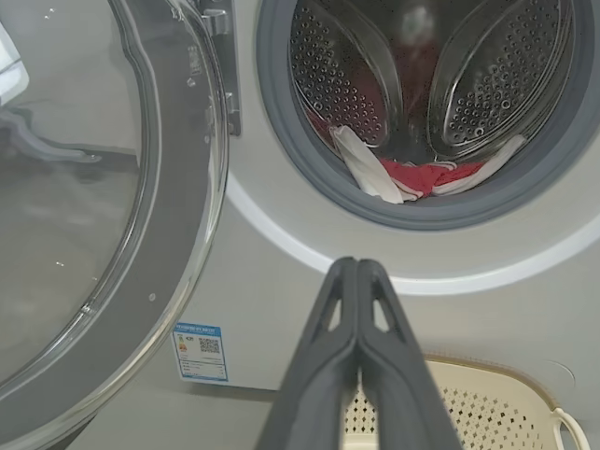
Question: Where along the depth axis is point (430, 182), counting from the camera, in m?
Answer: 0.493 metres

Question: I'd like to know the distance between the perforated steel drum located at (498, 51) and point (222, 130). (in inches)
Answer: 21.5 inches

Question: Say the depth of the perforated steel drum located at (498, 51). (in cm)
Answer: 65.0 centimetres

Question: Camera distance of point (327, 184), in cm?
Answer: 45.7 centimetres

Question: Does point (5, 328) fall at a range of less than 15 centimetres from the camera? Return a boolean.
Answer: False

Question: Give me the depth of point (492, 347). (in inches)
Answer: 20.1 inches

